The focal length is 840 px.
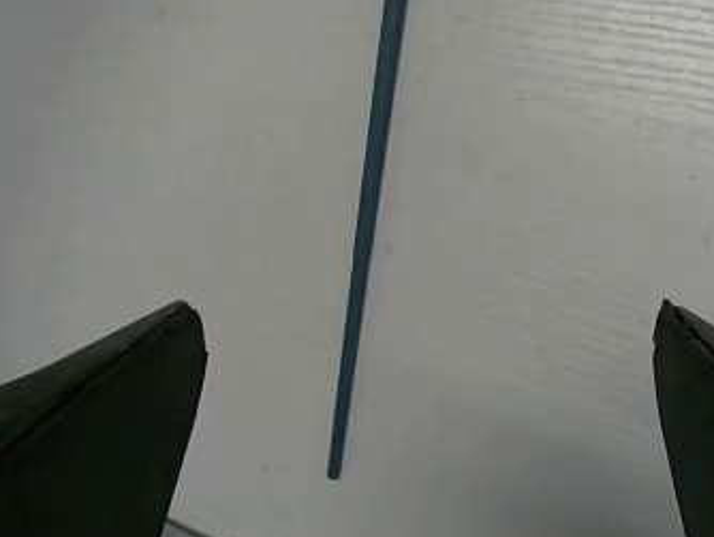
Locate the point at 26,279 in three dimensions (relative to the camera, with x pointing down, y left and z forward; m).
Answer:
(0.004, 0.148, 0.399)

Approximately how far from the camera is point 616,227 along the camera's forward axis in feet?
0.891

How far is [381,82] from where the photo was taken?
1.008ft

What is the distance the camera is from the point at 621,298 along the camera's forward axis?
0.891 feet

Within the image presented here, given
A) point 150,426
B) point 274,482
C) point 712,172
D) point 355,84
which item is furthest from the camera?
point 274,482

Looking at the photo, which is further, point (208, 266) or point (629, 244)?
point (208, 266)

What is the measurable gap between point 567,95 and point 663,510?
0.142 metres

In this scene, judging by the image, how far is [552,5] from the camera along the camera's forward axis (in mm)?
279

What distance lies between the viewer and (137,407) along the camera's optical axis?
4.90 inches

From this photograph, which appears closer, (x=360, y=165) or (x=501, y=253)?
(x=501, y=253)

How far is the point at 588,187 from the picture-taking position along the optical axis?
275 mm

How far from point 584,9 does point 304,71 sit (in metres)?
0.111

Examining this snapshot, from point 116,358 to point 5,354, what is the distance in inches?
12.43

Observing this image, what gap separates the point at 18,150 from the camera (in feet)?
1.310

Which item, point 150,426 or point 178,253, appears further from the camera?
point 178,253

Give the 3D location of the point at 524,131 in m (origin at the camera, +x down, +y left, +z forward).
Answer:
(-0.048, -0.058, 0.286)

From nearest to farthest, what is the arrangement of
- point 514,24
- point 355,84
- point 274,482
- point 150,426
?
point 150,426 < point 514,24 < point 355,84 < point 274,482

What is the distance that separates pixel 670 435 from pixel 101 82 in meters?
0.310

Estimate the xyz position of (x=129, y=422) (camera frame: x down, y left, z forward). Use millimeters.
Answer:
(21, 31, 121)

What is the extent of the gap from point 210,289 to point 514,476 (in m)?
0.143

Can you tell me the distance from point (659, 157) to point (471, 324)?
0.287ft

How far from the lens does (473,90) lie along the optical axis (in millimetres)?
294

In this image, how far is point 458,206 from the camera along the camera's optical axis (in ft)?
0.978
